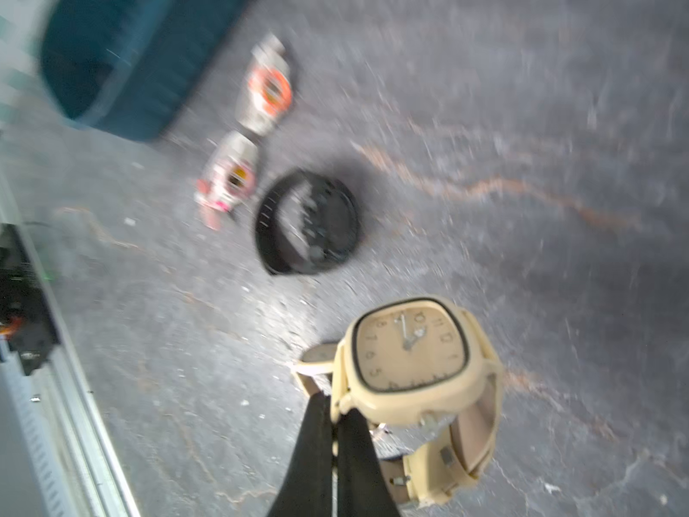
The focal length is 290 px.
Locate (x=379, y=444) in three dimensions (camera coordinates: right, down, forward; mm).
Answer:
(24, 120, 205)

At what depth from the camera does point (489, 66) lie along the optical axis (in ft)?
0.648

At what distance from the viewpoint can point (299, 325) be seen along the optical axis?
23.2 centimetres

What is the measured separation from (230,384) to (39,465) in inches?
11.86

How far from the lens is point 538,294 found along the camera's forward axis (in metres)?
0.181

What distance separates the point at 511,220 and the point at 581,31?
4.57 inches

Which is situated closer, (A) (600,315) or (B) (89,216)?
(A) (600,315)

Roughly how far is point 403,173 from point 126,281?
30.4 centimetres

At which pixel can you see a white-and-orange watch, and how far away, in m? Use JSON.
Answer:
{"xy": [266, 87], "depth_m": 0.227}

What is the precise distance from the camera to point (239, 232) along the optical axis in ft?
0.844

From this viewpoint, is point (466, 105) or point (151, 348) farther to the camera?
point (151, 348)

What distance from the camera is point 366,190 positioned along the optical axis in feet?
0.722

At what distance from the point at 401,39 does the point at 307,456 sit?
255 millimetres

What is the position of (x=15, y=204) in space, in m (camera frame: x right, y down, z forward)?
(-0.480, -0.073, 0.395)

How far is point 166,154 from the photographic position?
0.295 meters

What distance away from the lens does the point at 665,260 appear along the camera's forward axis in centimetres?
16.4

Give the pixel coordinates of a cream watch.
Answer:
(412, 354)

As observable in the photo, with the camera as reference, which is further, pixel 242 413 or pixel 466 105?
pixel 242 413

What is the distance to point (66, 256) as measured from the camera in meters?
0.343
